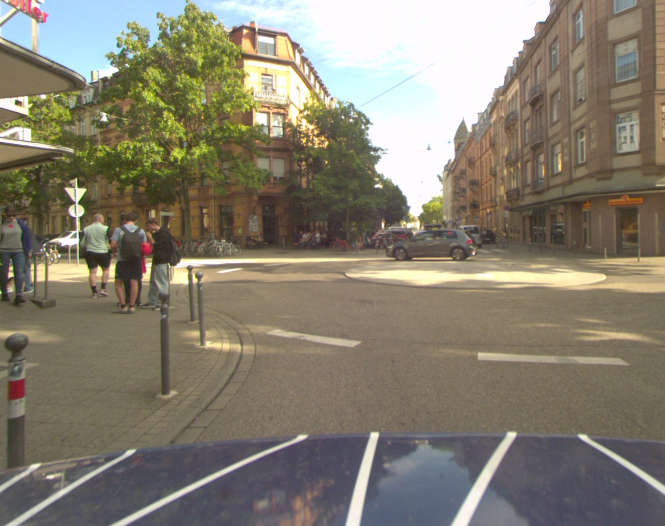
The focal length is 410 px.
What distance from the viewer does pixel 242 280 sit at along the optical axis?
13639 millimetres

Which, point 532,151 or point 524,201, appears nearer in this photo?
point 532,151

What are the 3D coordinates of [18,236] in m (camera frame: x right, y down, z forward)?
(-5.58, -0.52, 7.97)

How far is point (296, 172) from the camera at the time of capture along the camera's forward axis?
1401 inches

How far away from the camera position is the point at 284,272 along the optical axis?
618 inches

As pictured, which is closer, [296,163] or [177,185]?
[177,185]

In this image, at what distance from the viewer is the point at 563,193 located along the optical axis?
24327mm

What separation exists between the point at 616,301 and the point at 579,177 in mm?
17614

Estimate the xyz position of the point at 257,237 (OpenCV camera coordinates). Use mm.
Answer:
(-5756, -2066, 33001)

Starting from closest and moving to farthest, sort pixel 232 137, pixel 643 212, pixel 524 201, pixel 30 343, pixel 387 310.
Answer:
1. pixel 30 343
2. pixel 387 310
3. pixel 643 212
4. pixel 232 137
5. pixel 524 201

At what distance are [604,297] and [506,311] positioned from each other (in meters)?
2.78

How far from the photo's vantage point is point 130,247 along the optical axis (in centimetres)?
738

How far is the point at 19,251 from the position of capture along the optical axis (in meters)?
8.05

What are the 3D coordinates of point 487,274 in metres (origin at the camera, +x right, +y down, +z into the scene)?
(4.60, 0.35, 11.55)

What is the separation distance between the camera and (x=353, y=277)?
41.2ft

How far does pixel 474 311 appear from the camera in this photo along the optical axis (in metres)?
7.31

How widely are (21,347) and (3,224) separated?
283cm

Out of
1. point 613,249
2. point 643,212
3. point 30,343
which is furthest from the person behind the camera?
point 613,249

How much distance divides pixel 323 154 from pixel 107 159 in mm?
13149

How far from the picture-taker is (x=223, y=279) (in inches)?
549

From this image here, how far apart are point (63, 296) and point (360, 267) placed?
9.48 metres

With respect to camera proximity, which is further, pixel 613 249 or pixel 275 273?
pixel 613 249

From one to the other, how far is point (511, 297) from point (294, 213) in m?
26.6
